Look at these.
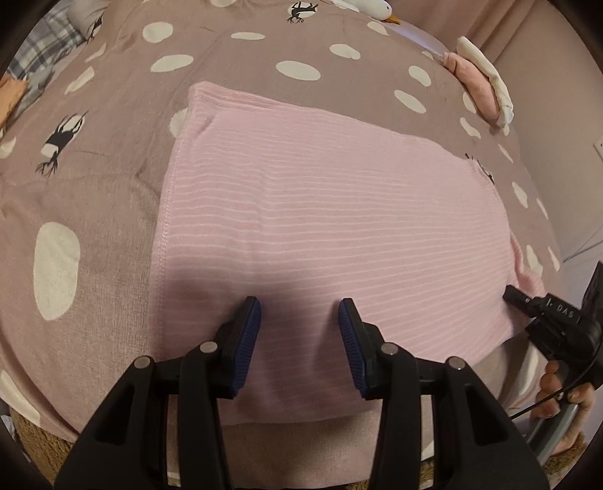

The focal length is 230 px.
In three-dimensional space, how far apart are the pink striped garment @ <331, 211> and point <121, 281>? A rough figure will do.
14 centimetres

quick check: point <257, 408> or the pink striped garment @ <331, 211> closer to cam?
Point <257, 408>

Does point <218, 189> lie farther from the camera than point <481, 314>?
No

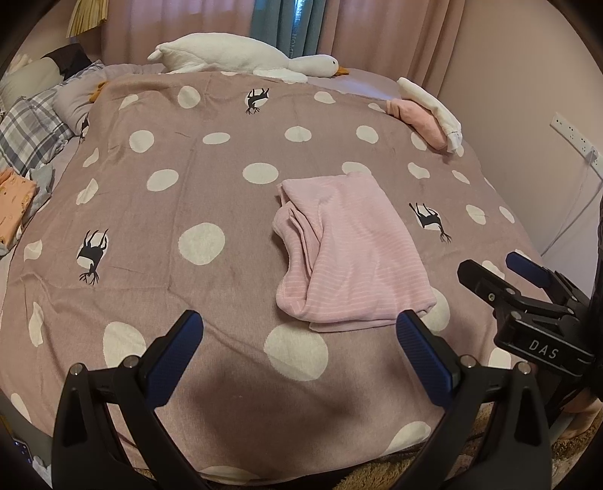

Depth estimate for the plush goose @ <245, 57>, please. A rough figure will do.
55 centimetres

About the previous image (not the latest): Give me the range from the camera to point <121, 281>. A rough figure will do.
10 centimetres

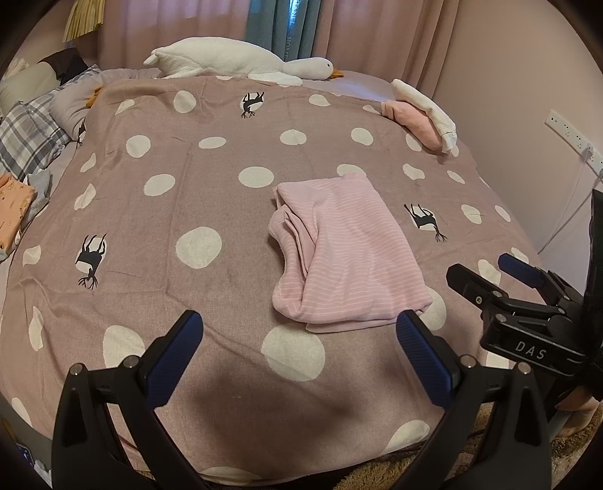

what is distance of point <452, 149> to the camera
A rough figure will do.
65 centimetres

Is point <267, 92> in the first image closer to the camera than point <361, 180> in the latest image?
Yes

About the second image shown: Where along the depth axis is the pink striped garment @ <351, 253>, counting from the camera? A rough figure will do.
28 centimetres

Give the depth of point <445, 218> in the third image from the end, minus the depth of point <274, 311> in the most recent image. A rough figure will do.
-6 centimetres

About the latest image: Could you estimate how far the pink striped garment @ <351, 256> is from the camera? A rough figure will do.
28 centimetres

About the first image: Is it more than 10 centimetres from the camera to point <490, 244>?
Yes

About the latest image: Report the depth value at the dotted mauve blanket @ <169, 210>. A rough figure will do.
33 centimetres

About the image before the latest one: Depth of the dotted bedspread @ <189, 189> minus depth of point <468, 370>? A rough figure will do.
30 centimetres

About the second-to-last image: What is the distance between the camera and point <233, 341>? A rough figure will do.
22 centimetres

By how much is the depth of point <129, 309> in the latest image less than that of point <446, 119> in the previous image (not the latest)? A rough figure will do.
31 centimetres

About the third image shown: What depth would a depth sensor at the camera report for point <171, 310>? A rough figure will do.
23 centimetres

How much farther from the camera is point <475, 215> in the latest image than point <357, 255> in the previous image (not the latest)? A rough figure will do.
18 centimetres

